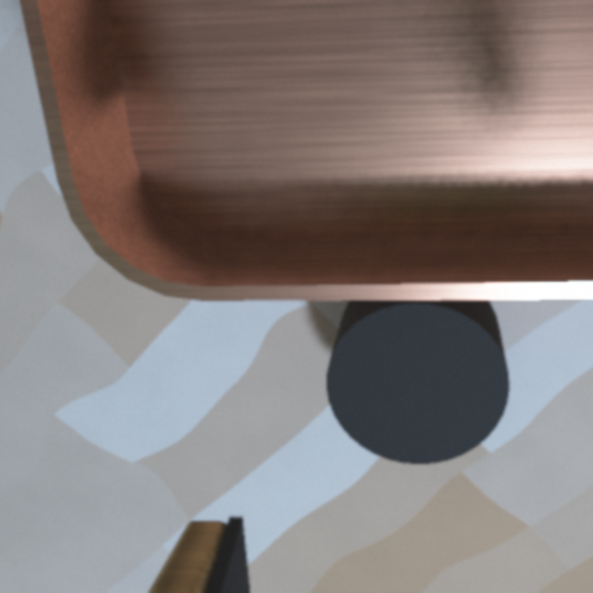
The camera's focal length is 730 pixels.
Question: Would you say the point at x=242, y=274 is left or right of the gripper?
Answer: Left.

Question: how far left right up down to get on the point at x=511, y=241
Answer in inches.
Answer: Right by 0.8 inches, up by 0.6 inches.

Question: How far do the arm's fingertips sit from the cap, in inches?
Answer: Around 3.6 inches.

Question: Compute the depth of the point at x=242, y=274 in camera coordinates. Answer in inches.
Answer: Around 7.7 inches.

